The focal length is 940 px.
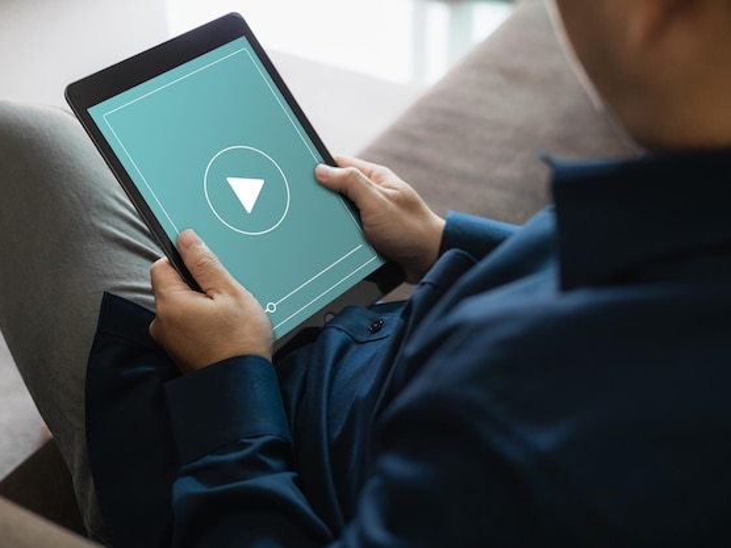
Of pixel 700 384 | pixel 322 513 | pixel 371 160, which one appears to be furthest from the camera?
pixel 371 160

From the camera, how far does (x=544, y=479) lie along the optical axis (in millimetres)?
427

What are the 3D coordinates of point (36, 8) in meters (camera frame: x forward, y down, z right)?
(2.32, -0.66, -0.81)

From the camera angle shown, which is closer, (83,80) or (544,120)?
(83,80)

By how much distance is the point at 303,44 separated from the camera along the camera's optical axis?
7.53 feet

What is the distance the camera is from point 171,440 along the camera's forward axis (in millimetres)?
756

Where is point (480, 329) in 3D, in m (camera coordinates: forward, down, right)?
(0.48, 0.03, 0.06)

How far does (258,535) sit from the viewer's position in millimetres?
637

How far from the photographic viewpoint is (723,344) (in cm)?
43

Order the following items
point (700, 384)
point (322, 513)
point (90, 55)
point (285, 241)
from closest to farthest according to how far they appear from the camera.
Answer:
point (700, 384) → point (322, 513) → point (285, 241) → point (90, 55)

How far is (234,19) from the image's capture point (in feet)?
2.90

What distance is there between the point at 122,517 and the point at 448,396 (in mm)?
404

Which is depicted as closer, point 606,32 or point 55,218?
point 606,32

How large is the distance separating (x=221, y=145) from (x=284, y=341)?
0.62ft

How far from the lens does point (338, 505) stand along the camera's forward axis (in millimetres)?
697

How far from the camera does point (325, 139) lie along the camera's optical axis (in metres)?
2.00

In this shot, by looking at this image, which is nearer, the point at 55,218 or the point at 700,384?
the point at 700,384

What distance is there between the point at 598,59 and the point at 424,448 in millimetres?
225

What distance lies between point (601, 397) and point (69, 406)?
0.54 meters

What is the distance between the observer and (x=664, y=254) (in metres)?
0.45

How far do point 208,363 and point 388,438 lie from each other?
28cm

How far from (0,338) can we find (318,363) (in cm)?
83

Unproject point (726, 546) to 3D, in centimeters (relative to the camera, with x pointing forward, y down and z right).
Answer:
(43, 12, 16)
